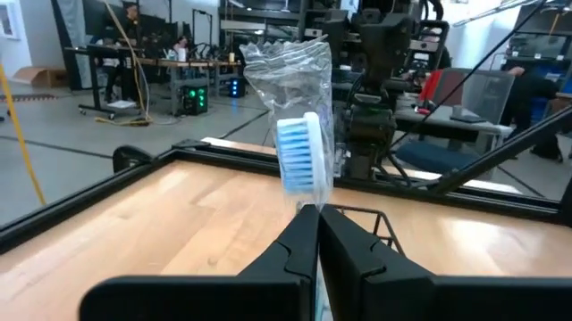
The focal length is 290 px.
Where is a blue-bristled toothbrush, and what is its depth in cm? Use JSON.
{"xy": [298, 130], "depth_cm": 10.8}
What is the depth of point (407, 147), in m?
1.89
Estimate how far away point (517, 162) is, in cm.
371.5
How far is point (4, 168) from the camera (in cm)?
222.0
